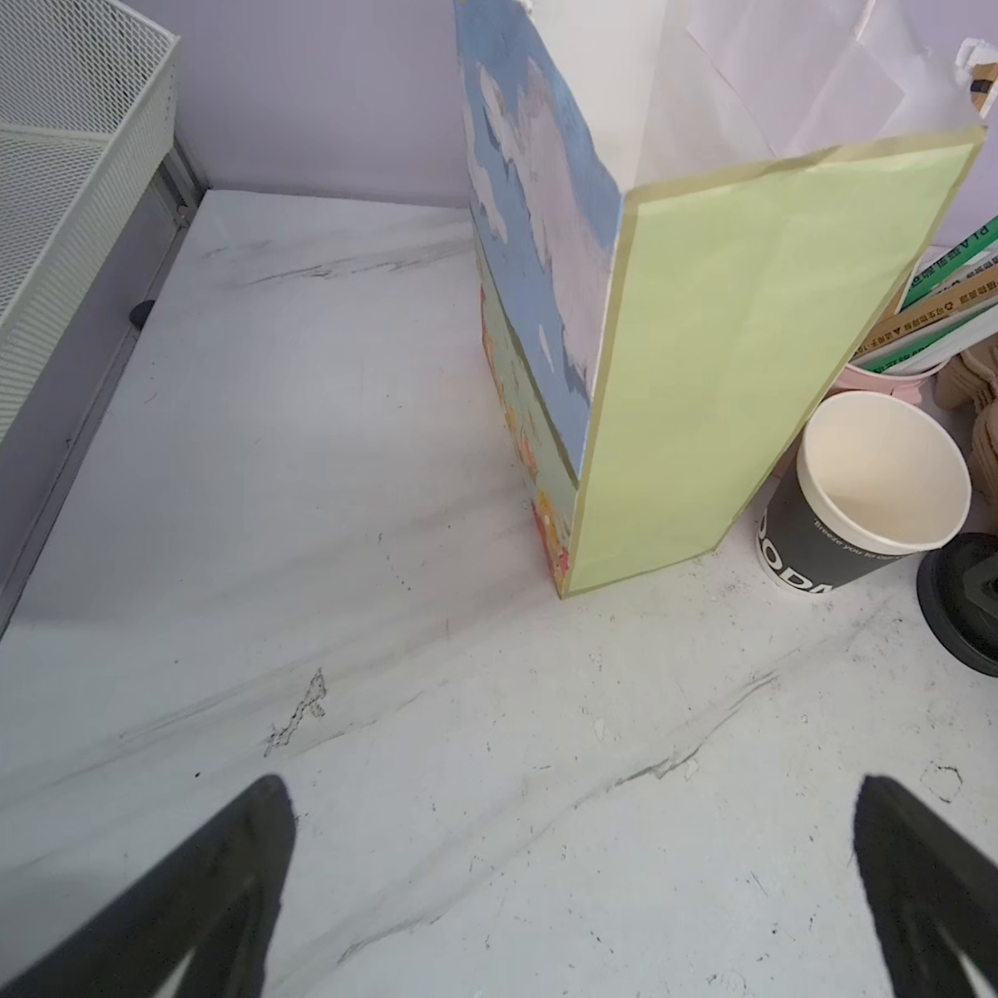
Q: If this image were rotated 180 degrees, which side of the gripper would the cup be on, right or left?
A: left
Q: Would the cup survive a crop that discards everything to the right of the gripper?
A: no
Q: Suppose the paper bag at (708, 199) gets bumped leftward in the photo. Does that move it toward the centre?
A: yes
